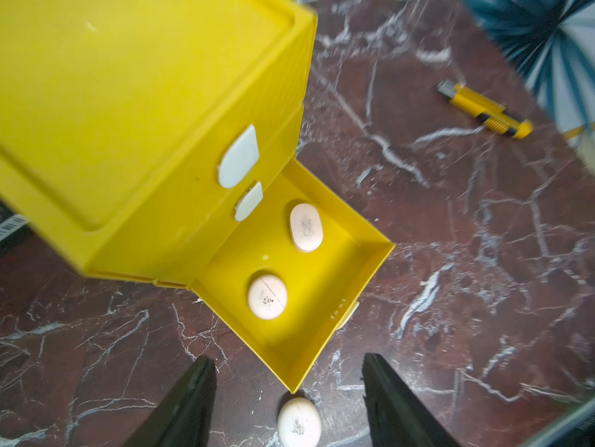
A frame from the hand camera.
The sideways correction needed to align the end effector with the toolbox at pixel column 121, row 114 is 3.5 in to the left.
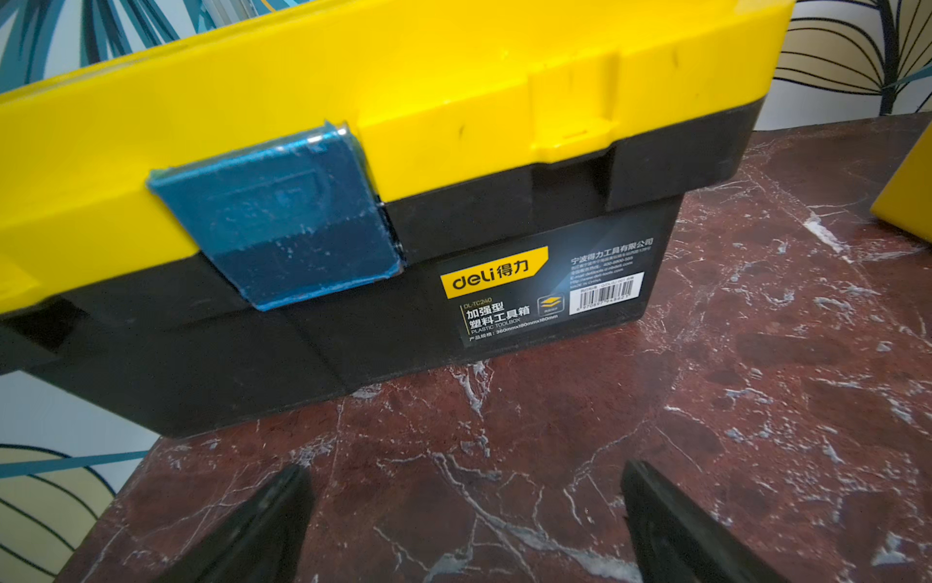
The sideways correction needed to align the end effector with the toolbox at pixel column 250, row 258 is 3.1 in to the left.
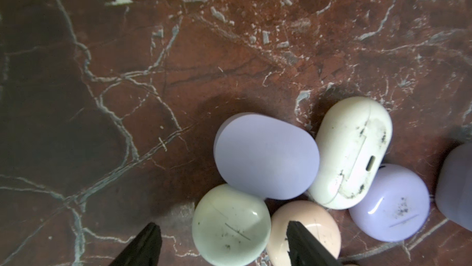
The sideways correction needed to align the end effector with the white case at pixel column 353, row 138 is 2.9 in to the right.
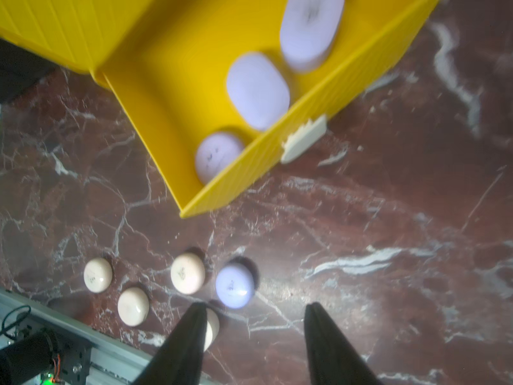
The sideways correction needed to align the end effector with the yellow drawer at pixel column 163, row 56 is 3.6 in to the left.
